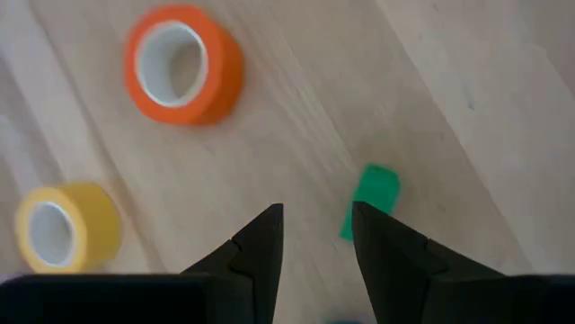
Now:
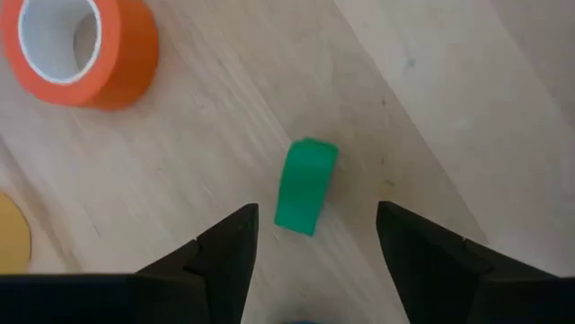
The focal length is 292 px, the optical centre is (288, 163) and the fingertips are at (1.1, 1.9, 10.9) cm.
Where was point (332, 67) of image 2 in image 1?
[397, 103]
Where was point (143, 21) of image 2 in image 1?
[235, 53]
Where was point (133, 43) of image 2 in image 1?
[228, 73]
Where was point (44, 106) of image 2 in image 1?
[141, 120]
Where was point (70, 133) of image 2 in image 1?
[162, 143]
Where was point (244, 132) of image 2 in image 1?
[314, 154]
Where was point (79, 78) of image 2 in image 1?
[186, 104]
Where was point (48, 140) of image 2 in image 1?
[143, 148]
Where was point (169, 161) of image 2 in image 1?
[246, 174]
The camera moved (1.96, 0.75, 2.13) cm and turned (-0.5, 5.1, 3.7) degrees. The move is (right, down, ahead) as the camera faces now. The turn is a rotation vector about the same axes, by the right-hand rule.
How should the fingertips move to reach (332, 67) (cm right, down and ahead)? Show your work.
Match in image 1: (397, 103)
Lens distortion: small
With the camera's turn undone = (397, 103) rotated by (0.5, -5.1, -3.7) degrees = (364, 96)
Disparity in x = 364 − 332 = 32 px
Pixels from centre = 364 − 288 = 76 px
Depth = (focal length × move right − pixels from centre × move ahead) ÷ disparity = (292 × 1.96 − 76 × 2.13) ÷ 32 = (572.32 − 161.88) ÷ 32 = 410.44 ÷ 32 = 12.8 cm
Right of the camera = (x − centre x) × depth ÷ focal length = (332 − 288) × 12.8 ÷ 292 = 1.9 cm
Down from the camera = (y − centre y) × depth ÷ focal length = (67 − 163) × 12.8 ÷ 292 = -4.2 cm
From the fingertips = (right, down, depth) − fingertips = (1.9, -4.2, 12.8) − (1.1, 1.9, 10.9) = (0.8, -6.1, 1.9) cm
Between the fingers? no
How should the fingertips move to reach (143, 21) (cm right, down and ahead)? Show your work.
Match in image 1: (235, 53)
Lens distortion: small
With the camera's turn undone = (235, 53) rotated by (0.5, -5.1, -3.7) degrees = (200, 52)
Disparity in x = 200 − 143 = 57 px
Pixels from centre = 200 − 288 = -88 px
Depth = (focal length × move right − pixels from centre × move ahead) ÷ disparity = (292 × 1.96 − (-88) × 2.13) ÷ 57 = (572.32 − (-187.44)) ÷ 57 = 759.76 ÷ 57 = 13.3 cm
Right of the camera ≈ -6.7 cm
Down from the camera ≈ -6.6 cm
From the fingertips = (right, down, depth) − fingertips = (-6.7, -6.6, 13.3) − (1.1, 1.9, 10.9) = (-7.8, -8.5, 2.4) cm
Between the fingers? no
